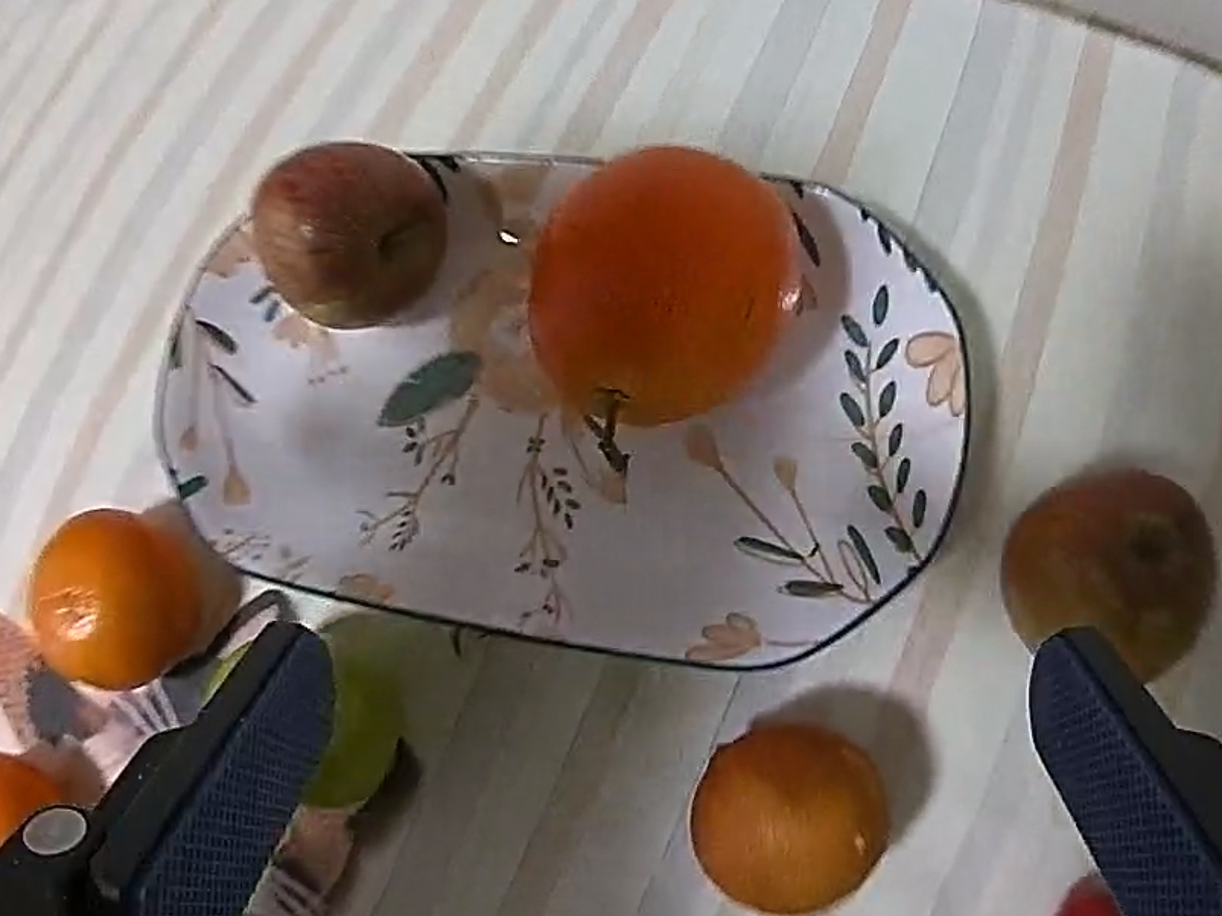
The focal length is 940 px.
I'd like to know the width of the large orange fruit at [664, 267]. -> 2.9in
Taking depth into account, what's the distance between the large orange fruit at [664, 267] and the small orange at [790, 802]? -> 5.6in
